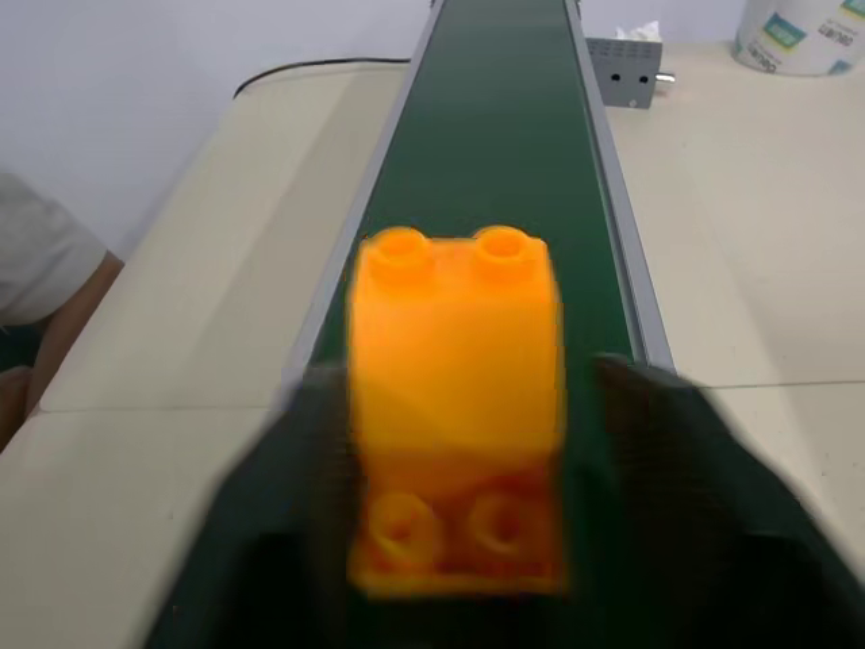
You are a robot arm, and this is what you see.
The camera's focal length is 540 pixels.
Question: Do you know how wide the block is? I need it in cm.
Answer: 3.6 cm.

Question: How long does the block measure from end to end? I need it in cm.
Answer: 6.1 cm.

Question: Give me the range from the camera to the block. I need it in cm.
Answer: 9.0 cm.

